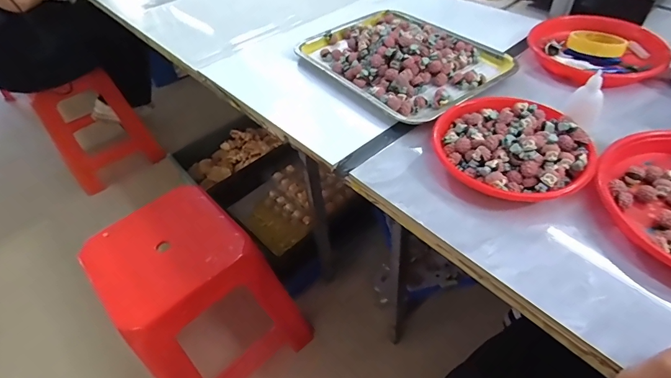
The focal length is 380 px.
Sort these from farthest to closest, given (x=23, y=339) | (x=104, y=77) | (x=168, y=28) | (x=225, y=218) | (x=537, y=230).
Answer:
(x=168, y=28)
(x=104, y=77)
(x=23, y=339)
(x=225, y=218)
(x=537, y=230)

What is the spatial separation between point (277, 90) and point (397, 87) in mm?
1418

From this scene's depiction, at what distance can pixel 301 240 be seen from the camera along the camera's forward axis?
121.3 cm

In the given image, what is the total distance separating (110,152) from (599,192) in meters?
1.82

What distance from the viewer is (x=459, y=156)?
0.49 metres

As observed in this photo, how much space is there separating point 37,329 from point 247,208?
863 mm

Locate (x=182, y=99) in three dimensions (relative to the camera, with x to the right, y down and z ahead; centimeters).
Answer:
(-72.9, -42.5, 184.4)

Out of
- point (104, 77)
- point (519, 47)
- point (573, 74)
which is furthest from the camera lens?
point (104, 77)

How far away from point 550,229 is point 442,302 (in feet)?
2.43

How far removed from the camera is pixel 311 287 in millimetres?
1209

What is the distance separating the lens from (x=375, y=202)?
1.633 feet

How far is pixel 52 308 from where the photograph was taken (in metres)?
1.43

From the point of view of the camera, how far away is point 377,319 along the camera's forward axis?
3.887 feet

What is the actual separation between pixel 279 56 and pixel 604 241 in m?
1.61

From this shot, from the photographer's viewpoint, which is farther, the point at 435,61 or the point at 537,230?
the point at 435,61

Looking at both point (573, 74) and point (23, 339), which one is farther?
point (23, 339)

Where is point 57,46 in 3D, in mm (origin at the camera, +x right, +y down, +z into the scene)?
(-1017, -522, 1435)

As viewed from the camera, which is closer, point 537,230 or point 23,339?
point 537,230

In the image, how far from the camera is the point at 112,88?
5.188ft

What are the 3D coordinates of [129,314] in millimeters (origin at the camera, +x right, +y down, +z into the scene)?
(-396, 242, 744)

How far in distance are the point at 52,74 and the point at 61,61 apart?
0.06 metres

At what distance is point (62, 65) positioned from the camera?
146.5 centimetres

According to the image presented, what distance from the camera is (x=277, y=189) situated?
4.475ft
